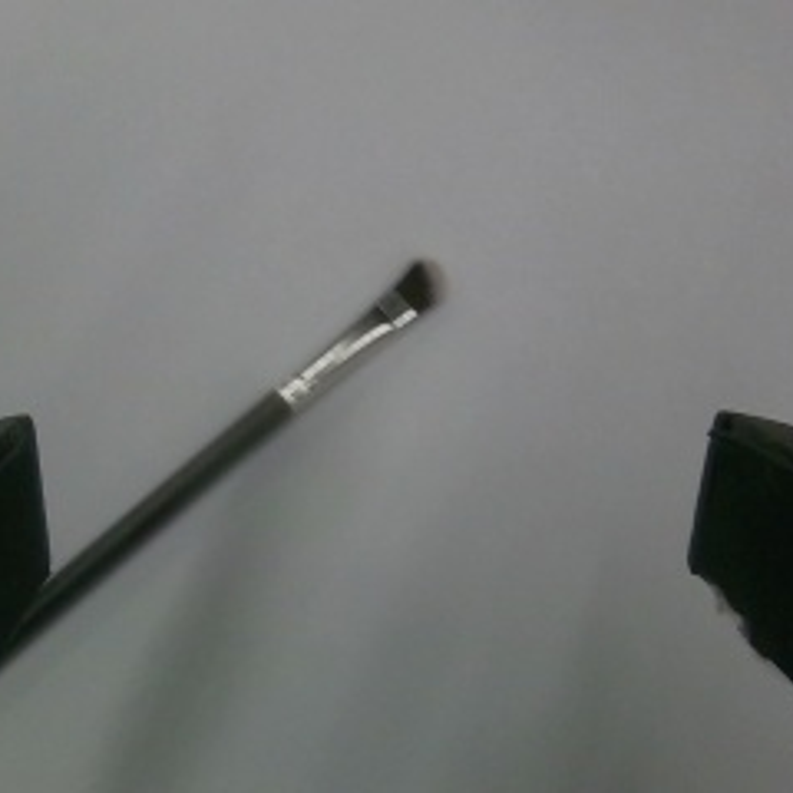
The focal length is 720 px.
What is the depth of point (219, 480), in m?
0.172
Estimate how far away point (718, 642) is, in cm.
16.3
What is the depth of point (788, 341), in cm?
18.3
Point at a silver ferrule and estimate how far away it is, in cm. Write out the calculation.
Position in the image: (388, 315)
Edge pixels: (285, 401), (405, 302)
Apparent span = √((405 − 285)² + (401 − 302)²) = 156 px
Real span ≈ 4.0 cm
Distance = focal length × real span ÷ apparent span = 720 × 4.0 ÷ 156 = 18.5 cm
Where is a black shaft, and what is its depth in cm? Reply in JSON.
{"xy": [173, 493], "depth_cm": 17.0}
